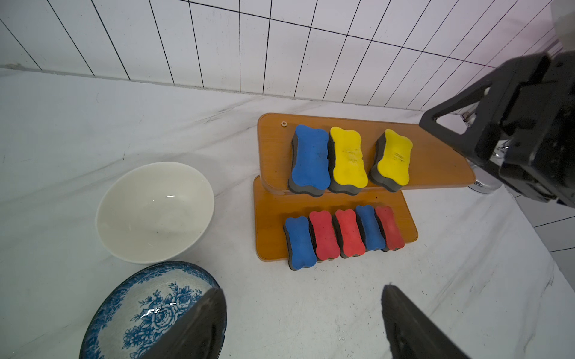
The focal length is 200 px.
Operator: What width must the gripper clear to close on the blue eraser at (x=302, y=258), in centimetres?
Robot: roughly 3.5 centimetres
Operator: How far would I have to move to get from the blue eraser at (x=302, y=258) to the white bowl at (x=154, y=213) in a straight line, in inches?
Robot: Somewhere around 8.3 inches.
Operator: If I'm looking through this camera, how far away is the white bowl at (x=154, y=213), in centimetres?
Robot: Close to 27.7 centimetres.
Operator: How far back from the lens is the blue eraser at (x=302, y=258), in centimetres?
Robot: About 27.8 centimetres.
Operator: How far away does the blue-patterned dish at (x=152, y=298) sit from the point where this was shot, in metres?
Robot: Roughly 0.227 metres from the viewpoint.
